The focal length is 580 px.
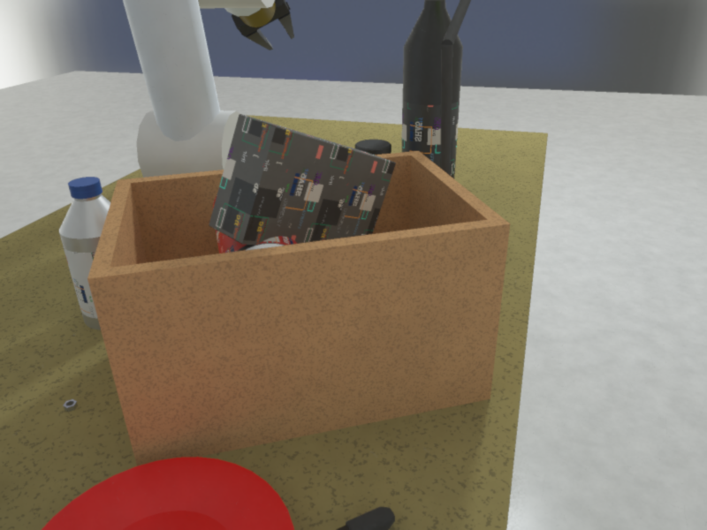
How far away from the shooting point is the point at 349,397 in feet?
1.564

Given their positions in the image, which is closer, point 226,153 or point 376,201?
point 376,201

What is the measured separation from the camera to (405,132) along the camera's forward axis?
911 millimetres

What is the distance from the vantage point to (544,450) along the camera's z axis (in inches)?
50.15

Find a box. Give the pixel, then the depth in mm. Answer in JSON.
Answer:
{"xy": [297, 186], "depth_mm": 453}

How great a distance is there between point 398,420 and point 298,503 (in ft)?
0.378

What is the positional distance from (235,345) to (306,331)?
0.173 feet

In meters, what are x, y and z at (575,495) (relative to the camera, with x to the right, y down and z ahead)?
(0.444, 0.462, 1.164)

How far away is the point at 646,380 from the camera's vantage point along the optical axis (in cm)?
147.5

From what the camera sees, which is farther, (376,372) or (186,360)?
(376,372)

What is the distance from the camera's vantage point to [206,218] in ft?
1.882

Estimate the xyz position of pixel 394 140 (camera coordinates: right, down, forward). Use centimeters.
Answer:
(8.9, -27.2, 126.7)

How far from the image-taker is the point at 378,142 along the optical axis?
88.6cm

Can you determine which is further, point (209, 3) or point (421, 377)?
point (209, 3)

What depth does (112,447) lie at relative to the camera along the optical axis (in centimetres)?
47.6

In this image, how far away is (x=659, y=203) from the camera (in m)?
2.514

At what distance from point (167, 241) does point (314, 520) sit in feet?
0.998

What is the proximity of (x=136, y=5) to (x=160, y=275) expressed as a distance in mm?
421
